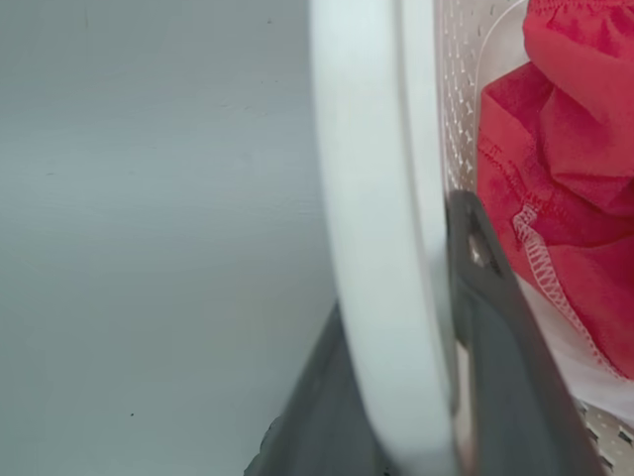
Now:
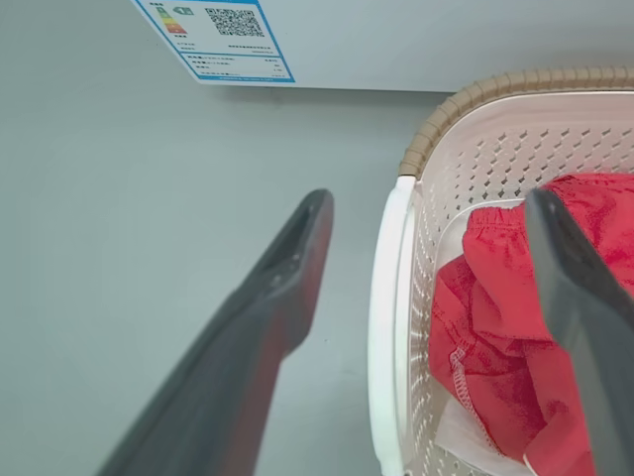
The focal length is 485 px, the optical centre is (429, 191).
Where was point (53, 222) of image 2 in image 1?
out of view
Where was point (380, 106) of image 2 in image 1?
out of view
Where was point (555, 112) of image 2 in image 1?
out of view
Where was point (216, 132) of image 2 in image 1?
out of view
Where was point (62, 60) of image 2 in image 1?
out of view
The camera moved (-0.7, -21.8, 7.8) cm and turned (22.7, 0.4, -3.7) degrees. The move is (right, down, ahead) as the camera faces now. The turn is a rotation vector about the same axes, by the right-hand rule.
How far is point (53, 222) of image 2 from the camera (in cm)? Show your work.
In image 1: out of view, so can't triangulate
Depth ≈ 35.5 cm
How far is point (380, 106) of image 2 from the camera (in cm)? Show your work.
In image 1: out of view, so can't triangulate
Depth ≈ 41.1 cm
